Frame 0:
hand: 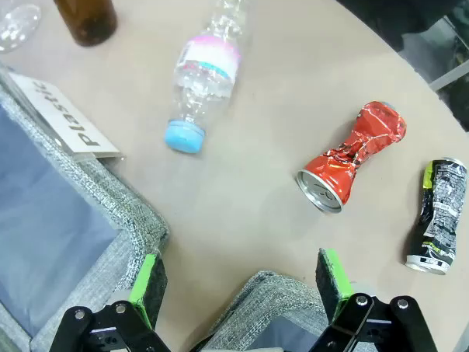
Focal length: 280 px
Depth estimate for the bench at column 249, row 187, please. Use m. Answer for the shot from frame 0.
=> 0.265 meters
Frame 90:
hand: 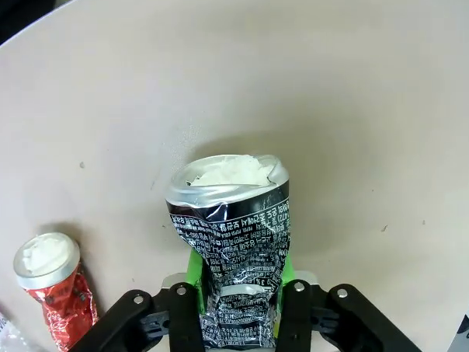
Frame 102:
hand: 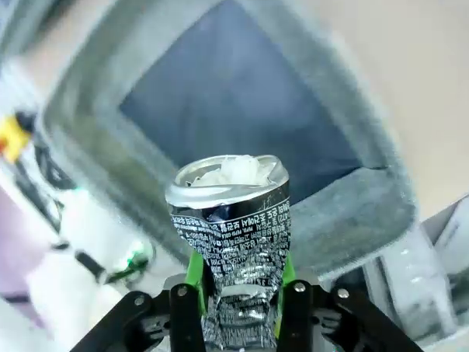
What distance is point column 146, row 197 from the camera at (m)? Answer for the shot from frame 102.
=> 0.271 meters
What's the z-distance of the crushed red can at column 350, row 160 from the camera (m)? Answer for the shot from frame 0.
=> 0.239 meters
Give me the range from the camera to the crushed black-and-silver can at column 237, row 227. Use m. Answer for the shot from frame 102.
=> 0.105 meters
